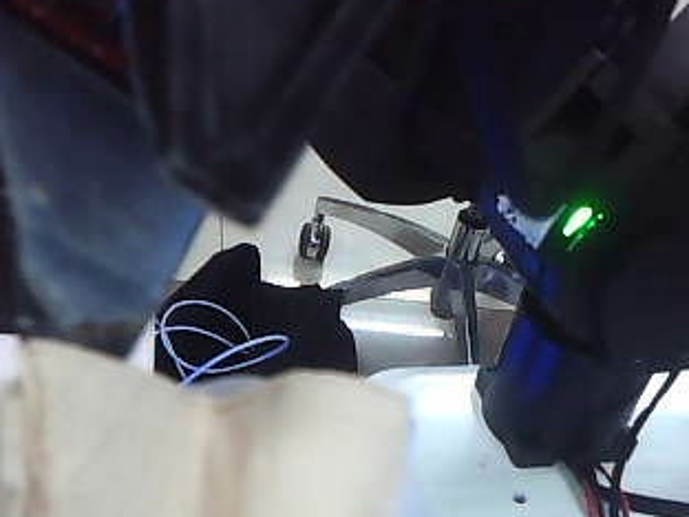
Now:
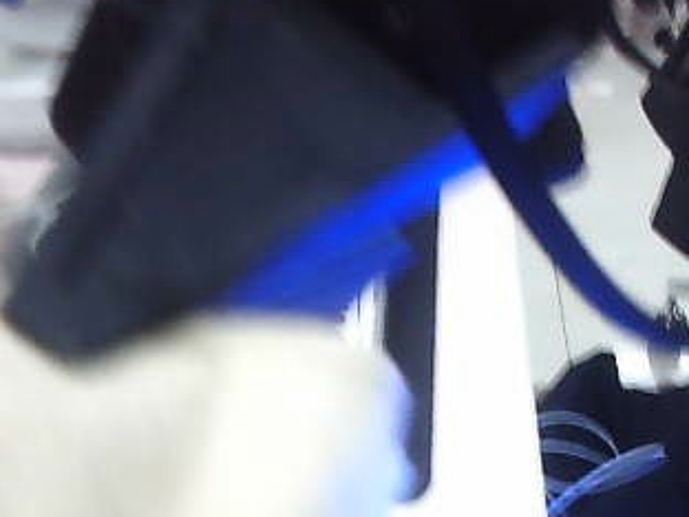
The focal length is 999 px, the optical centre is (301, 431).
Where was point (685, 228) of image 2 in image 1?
[333, 142]
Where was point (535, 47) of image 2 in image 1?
moved
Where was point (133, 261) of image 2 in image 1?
moved
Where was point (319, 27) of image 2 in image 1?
moved
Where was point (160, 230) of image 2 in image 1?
moved
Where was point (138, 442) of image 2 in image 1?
moved
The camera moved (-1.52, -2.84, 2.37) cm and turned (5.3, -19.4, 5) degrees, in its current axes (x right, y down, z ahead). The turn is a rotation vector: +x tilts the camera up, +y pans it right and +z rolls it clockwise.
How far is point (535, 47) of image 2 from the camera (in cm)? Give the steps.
Same point in image 1: it moved, so can't triangulate
Depth by eye ≈ 12.2 cm
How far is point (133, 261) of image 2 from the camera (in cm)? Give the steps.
Same point in image 1: it moved, so can't triangulate
Depth by eye ≈ 9.8 cm
